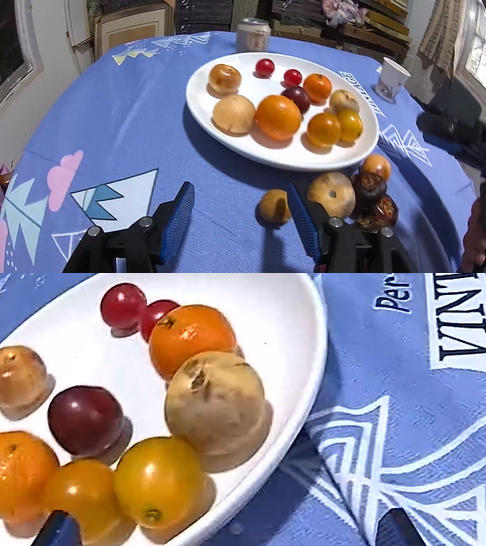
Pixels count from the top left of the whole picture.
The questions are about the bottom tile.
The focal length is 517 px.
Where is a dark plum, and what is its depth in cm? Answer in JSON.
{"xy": [84, 417], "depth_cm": 24.4}
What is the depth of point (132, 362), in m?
0.317
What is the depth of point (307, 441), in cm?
23.2
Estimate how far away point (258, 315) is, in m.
0.287
